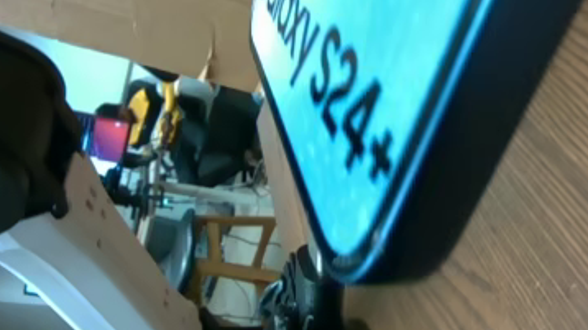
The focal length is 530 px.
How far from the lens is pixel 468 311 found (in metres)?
0.328

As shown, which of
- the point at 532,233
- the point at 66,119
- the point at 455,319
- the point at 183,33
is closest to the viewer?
the point at 532,233

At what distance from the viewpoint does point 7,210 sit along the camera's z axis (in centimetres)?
26.4

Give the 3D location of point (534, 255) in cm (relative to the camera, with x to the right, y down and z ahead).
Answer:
(13.3, 5.0, 28.5)

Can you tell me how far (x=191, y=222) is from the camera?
2.502 meters

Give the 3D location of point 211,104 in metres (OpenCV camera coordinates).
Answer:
(-0.543, -0.408, 3.607)

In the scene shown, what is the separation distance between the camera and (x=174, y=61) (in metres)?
0.942

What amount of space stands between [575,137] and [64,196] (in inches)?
10.84

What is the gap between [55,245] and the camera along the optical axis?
30.7cm

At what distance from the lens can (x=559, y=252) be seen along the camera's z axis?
10.62 inches

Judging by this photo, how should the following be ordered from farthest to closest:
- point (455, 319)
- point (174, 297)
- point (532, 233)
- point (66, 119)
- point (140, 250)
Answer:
point (174, 297) → point (140, 250) → point (455, 319) → point (66, 119) → point (532, 233)

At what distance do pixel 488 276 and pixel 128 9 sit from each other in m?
0.765

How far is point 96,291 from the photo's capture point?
340 millimetres

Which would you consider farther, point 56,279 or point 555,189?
point 56,279

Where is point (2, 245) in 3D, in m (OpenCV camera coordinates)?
(-0.153, 0.042, 0.294)

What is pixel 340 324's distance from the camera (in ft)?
0.278

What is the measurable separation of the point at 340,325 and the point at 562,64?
265mm

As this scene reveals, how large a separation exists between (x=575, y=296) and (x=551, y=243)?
3.1cm

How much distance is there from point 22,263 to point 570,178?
30.2cm

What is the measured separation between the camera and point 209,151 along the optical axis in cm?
357.6

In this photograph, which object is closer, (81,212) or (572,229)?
(572,229)

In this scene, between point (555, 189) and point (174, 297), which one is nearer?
point (555, 189)

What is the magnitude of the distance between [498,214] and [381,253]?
0.995 feet
